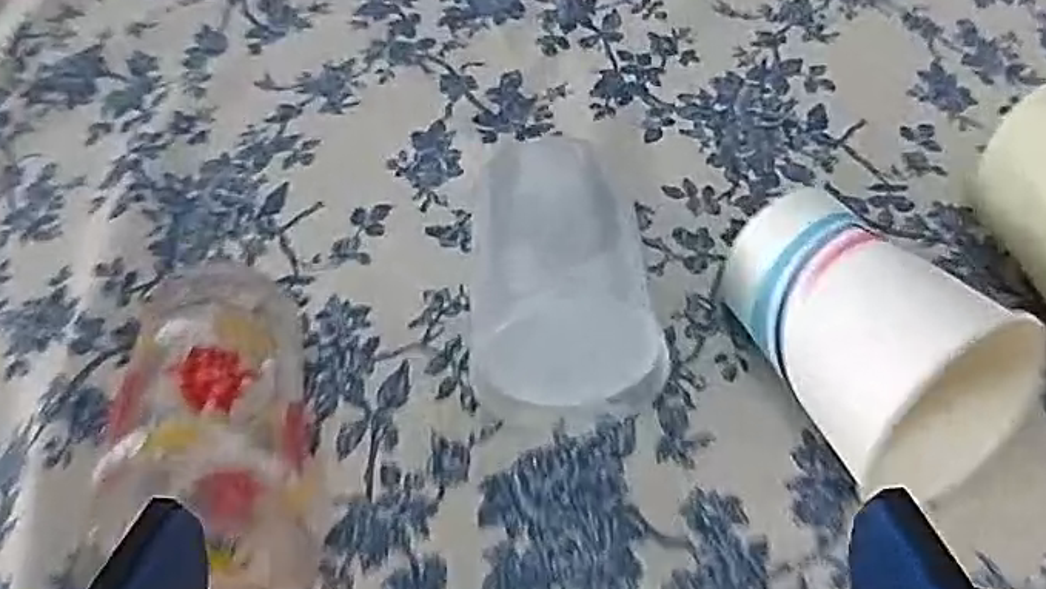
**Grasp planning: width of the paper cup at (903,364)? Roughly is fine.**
2 inches

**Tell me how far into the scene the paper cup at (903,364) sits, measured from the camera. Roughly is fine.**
9 inches

